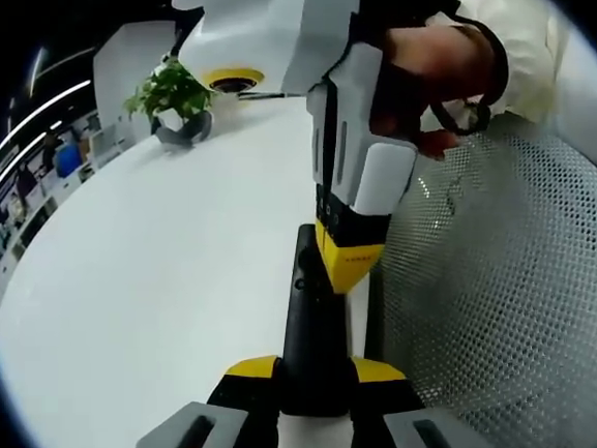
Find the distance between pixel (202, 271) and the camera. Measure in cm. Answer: Roughly 18.1 centimeters
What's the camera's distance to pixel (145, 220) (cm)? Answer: Roughly 26.1 centimeters
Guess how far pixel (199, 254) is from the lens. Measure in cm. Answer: Roughly 19.9 centimeters
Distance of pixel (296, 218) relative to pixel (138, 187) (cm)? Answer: Roughly 37.6 centimeters
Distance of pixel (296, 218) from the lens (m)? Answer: Roughly 0.229 meters
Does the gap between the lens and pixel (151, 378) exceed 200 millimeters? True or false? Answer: False
